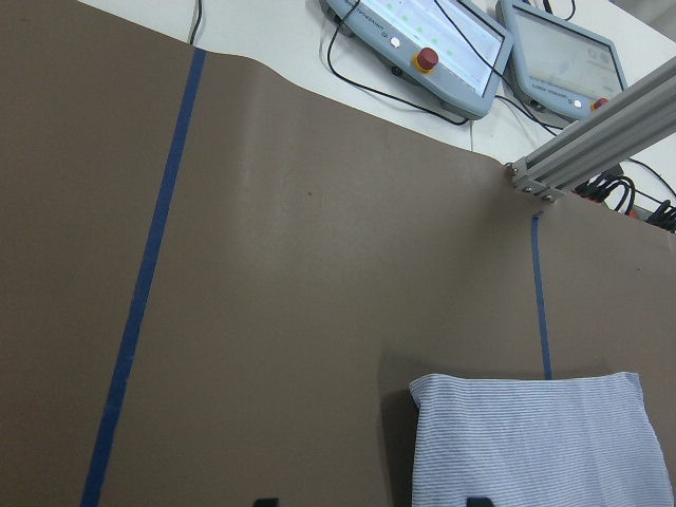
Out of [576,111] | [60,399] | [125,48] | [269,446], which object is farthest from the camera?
[576,111]

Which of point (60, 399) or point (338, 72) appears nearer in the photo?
point (60, 399)

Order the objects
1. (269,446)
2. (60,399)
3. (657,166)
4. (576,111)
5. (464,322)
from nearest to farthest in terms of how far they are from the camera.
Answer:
1. (60,399)
2. (269,446)
3. (464,322)
4. (576,111)
5. (657,166)

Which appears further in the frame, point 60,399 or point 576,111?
point 576,111

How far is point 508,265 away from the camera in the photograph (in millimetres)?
533

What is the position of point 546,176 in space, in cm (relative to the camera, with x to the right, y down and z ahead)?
(23.5, -9.0, 55.5)

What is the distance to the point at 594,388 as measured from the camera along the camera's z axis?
1.713 ft

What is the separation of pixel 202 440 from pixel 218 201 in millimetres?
186

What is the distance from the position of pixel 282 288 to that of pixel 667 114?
1.247ft

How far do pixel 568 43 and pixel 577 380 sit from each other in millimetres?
687

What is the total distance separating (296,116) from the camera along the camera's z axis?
18.64 inches

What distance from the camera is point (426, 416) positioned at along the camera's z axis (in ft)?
1.369

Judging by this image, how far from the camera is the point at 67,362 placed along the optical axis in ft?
1.045

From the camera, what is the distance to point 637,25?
3.796 ft

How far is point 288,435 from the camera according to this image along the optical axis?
1.200 feet

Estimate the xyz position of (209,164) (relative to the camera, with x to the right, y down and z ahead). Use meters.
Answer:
(-0.109, -0.078, 0.414)

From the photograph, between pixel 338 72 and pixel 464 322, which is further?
pixel 338 72

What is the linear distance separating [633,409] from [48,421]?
0.556 meters

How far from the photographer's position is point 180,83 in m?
0.429

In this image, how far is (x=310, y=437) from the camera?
37.2 cm

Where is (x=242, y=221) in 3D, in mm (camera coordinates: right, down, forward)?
(-80, -29, 409)

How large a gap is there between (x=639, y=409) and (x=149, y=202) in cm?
54.5

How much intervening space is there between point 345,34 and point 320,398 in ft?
1.743
